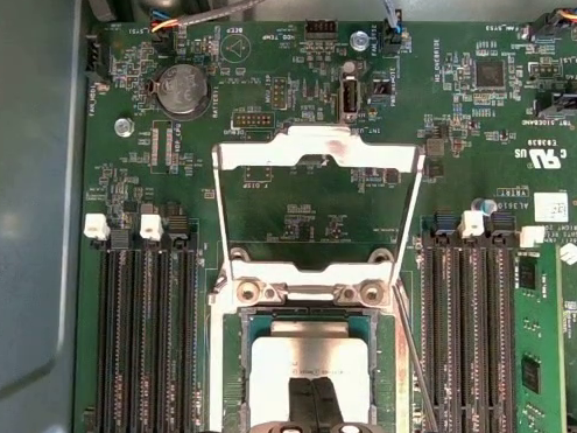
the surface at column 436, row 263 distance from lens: 0.176 m
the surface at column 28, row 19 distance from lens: 0.147 m
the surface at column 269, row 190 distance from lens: 0.182 m
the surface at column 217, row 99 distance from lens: 0.184 m
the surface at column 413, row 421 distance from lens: 0.176 m
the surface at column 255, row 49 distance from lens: 0.185 m
